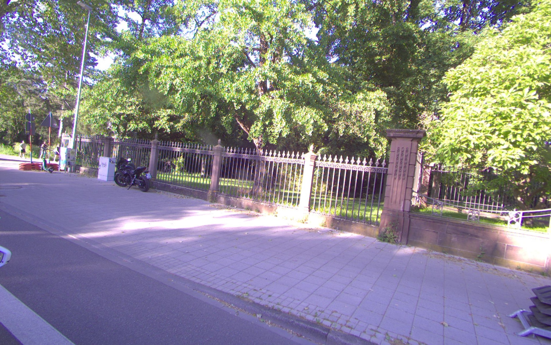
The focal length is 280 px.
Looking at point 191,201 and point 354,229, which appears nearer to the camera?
point 354,229

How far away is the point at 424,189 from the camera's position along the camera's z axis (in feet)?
45.1

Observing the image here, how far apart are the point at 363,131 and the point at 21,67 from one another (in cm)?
2114

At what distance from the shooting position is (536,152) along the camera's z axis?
5.15m

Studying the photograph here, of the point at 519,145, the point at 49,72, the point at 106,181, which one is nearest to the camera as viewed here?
the point at 519,145

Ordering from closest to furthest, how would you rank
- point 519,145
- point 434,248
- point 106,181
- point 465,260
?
1. point 519,145
2. point 465,260
3. point 434,248
4. point 106,181

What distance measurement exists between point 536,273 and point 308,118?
20.9 feet

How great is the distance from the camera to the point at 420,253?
21.0 ft

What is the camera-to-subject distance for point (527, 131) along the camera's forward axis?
4700 millimetres

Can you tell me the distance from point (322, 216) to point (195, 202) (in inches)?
179

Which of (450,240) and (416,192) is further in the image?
(416,192)

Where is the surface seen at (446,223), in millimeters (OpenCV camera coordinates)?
(3941, 962, 6553)

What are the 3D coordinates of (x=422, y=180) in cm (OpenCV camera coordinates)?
(703, -1, 1364)

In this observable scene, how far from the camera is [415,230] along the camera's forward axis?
686 centimetres

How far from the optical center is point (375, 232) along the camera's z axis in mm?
7374

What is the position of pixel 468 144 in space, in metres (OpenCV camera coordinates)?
(3.55, -0.64, 5.24)

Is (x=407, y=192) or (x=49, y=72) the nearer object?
(x=407, y=192)

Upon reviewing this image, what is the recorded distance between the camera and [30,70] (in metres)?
18.0

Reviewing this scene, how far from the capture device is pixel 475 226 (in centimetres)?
624

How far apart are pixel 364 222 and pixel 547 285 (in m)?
3.62

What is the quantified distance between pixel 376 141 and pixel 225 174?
19.0 ft

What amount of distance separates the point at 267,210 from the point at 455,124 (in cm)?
551

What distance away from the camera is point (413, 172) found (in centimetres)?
689
